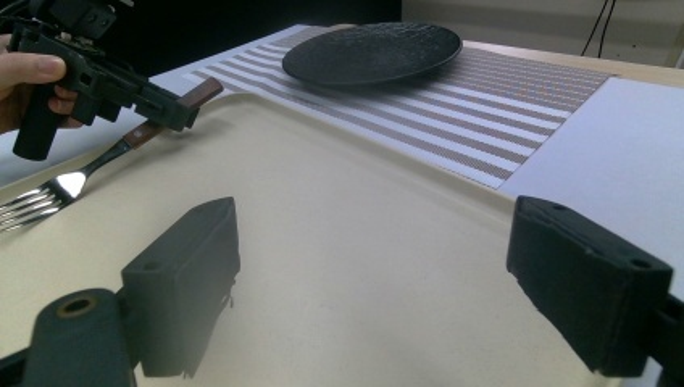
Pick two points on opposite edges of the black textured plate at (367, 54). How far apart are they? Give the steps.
Physical span ≈ 20.1 cm
Edge pixels: (282, 64), (460, 42)
Span in the image = √((460 - 282)² + (64 - 42)²) = 179 px
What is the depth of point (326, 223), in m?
0.218
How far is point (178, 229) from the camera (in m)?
0.077
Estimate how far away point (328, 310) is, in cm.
17.1
